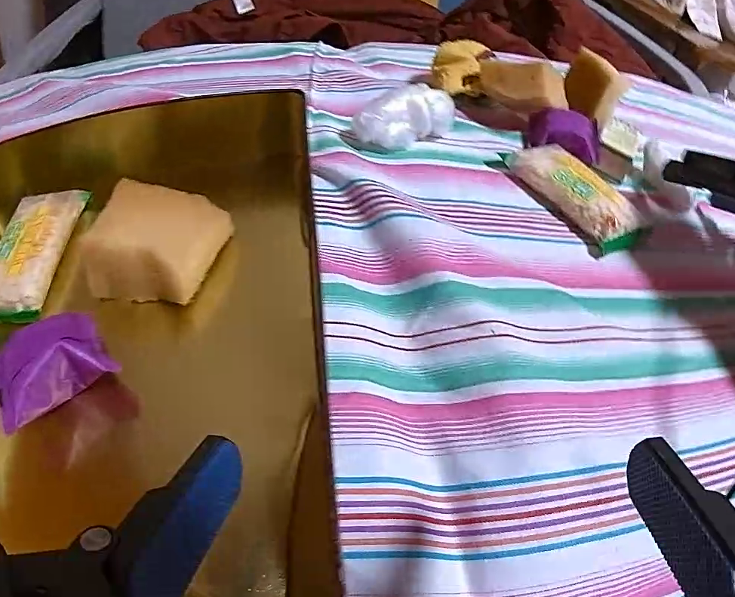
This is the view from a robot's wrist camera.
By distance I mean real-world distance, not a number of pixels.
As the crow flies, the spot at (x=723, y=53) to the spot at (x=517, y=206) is 110.1 centimetres.
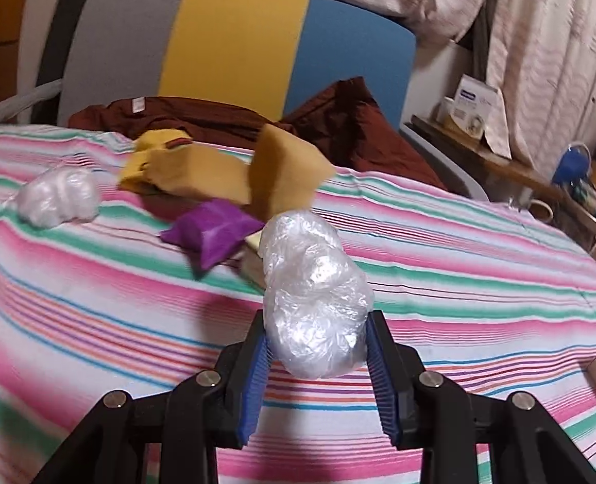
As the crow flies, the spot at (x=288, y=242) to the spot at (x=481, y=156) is 90.3 centimetres.
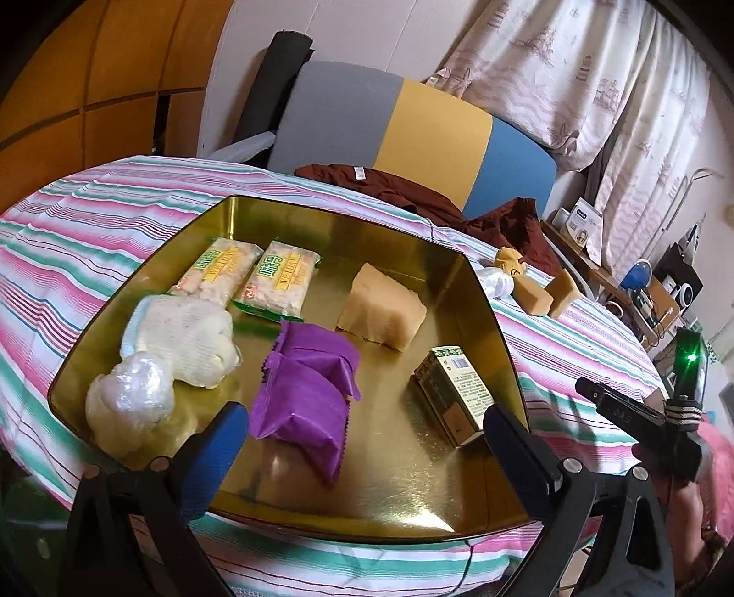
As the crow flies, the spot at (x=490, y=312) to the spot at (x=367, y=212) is 28.6 centimetres.
